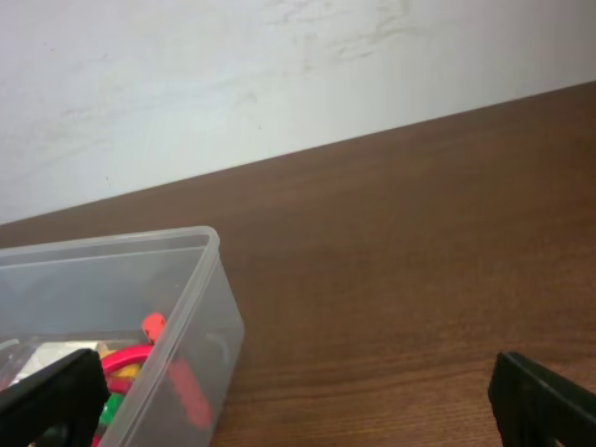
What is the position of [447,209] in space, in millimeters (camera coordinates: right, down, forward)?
(151, -14, 408)

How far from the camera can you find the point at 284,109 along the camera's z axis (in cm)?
58.8

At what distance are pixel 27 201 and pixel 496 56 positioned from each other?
2.488 ft

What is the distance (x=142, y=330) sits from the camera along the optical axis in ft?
1.208

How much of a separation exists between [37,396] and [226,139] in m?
0.565

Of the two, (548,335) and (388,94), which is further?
(388,94)

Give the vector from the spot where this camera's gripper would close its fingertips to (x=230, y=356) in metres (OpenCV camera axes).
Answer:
(-0.049, 0.065, 0.205)

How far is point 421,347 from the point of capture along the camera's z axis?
28.6 centimetres

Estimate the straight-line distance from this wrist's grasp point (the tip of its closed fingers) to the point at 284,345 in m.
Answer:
0.231

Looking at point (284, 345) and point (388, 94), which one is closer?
point (284, 345)

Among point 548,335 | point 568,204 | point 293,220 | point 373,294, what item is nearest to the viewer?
point 548,335

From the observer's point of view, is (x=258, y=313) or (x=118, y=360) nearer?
(x=118, y=360)

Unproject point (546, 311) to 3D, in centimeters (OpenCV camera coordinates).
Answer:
(17.6, 6.2, 28.4)

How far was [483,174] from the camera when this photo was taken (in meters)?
0.445

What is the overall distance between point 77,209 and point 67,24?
0.278m

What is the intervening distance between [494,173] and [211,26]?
397mm

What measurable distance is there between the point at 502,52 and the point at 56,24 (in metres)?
0.600

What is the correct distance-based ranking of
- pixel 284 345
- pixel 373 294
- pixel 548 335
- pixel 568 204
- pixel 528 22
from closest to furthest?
pixel 548 335
pixel 284 345
pixel 373 294
pixel 568 204
pixel 528 22

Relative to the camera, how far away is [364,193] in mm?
475

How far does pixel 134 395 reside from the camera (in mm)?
190

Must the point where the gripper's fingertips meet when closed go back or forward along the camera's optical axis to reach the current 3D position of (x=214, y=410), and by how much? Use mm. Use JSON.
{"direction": "forward", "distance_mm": 177}

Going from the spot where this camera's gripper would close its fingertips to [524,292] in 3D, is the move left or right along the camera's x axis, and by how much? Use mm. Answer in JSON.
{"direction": "right", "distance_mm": 171}

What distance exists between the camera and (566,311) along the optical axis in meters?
0.280

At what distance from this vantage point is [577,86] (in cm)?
56.8

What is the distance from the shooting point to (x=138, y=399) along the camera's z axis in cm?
18.9

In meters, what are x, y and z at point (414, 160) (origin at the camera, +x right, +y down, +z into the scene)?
(0.146, -0.079, 0.508)

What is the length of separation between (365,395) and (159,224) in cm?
37.3
